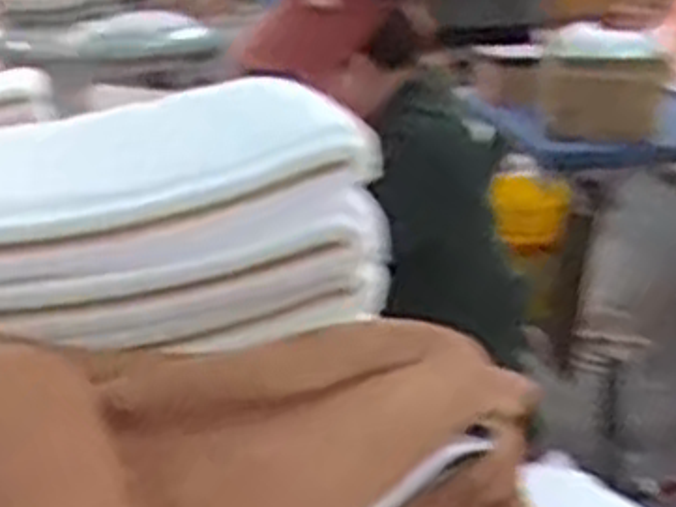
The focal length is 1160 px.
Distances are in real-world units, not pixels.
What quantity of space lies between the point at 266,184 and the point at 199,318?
0.13 m

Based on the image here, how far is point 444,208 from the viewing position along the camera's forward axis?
1874mm

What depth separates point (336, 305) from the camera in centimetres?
99.1

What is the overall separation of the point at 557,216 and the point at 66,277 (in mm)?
2064

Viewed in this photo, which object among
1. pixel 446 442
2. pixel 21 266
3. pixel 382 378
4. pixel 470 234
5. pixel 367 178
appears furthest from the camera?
pixel 470 234

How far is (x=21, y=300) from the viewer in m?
0.90

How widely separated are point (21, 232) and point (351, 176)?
278 millimetres

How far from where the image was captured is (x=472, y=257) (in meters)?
1.92

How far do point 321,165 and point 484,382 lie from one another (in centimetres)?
28.5

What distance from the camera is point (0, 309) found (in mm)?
887

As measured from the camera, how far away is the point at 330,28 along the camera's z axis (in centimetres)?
165.5

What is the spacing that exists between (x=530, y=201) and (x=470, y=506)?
219.9 centimetres

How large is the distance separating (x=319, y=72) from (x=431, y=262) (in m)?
0.41

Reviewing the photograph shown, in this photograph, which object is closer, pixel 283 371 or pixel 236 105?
pixel 283 371

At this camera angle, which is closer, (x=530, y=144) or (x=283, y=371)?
(x=283, y=371)

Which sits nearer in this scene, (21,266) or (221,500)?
(221,500)

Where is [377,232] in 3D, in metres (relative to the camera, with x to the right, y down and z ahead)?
(0.034, -0.018, 1.006)

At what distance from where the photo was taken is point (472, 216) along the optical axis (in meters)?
1.87

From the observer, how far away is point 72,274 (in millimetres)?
909

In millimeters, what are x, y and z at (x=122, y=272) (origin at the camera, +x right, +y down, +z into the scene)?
(-173, 15, 925)

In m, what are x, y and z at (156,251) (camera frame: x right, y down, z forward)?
(-0.147, -0.002, 0.936)

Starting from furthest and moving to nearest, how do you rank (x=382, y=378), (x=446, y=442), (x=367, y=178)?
1. (x=367, y=178)
2. (x=382, y=378)
3. (x=446, y=442)

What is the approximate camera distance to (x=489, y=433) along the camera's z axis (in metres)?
0.72
